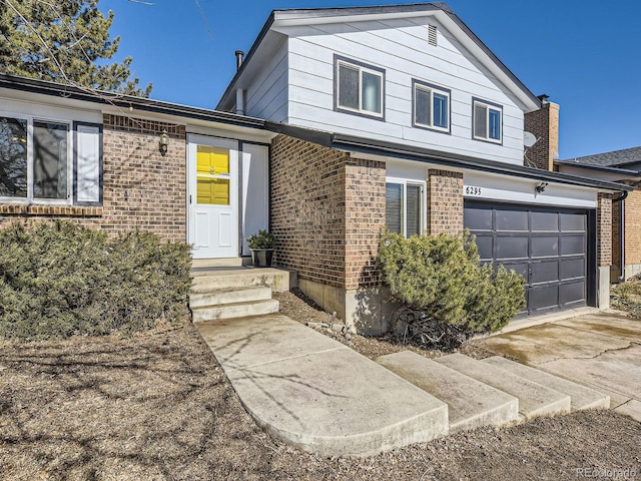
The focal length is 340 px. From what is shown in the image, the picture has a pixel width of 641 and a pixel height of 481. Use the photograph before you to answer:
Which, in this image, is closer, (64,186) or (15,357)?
(15,357)

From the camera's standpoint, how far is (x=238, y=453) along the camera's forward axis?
2168 mm

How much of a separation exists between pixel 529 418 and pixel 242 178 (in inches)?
253

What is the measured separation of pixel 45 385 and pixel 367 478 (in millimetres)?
2694

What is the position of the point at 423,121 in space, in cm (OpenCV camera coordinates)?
(274, -317, 909)

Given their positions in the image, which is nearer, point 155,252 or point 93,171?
point 155,252

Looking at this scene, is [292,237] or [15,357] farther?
[292,237]

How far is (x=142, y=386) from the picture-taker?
290cm

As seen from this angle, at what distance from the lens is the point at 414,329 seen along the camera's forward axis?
545 cm

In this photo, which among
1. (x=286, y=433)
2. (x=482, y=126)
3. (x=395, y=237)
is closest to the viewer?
(x=286, y=433)

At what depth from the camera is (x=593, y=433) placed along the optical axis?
3090 millimetres

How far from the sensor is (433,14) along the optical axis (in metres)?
9.04

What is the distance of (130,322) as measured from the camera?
4266mm

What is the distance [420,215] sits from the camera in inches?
244

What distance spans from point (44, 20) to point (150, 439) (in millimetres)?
14588

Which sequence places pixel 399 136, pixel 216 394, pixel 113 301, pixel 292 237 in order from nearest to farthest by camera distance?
1. pixel 216 394
2. pixel 113 301
3. pixel 292 237
4. pixel 399 136

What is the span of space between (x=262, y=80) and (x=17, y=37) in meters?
8.52

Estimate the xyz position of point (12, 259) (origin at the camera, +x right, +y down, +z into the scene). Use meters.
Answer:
(-3.42, 0.21, 3.78)

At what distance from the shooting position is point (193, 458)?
2.08 m

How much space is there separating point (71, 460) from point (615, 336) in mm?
8333

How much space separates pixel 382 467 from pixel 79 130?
21.7ft

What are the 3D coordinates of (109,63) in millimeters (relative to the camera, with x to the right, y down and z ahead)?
(-8310, -6968, 13406)

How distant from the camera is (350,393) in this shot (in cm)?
287
